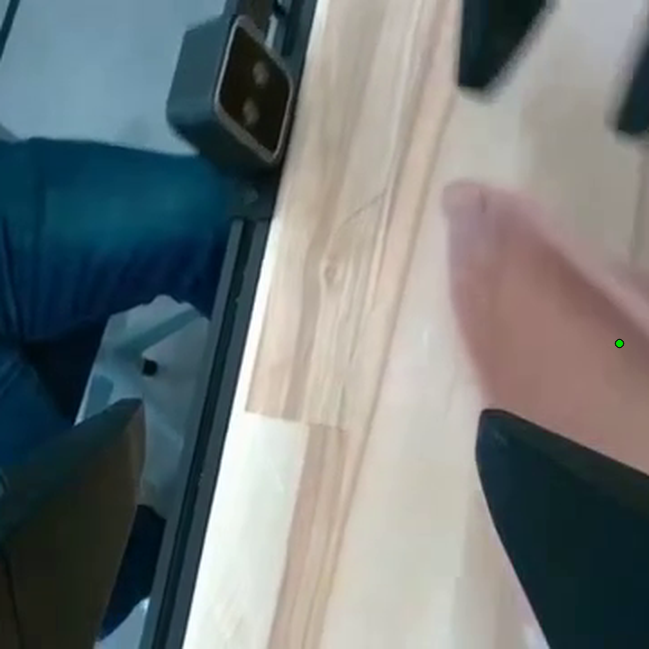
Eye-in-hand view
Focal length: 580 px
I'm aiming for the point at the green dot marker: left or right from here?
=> right
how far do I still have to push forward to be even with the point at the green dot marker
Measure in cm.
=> 6.6 cm
